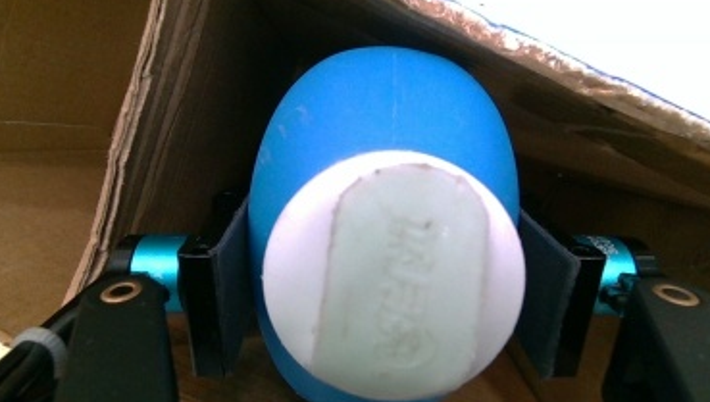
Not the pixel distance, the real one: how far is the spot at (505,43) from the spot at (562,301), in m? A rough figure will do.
Around 0.05 metres.
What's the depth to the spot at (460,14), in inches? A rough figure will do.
Estimated at 3 inches.
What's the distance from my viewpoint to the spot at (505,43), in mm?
Depth: 72 millimetres.
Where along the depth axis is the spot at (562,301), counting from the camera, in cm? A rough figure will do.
About 8 centimetres from the camera.
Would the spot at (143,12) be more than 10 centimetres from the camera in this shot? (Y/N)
Y.
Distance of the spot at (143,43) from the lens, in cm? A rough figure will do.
About 7 centimetres from the camera.
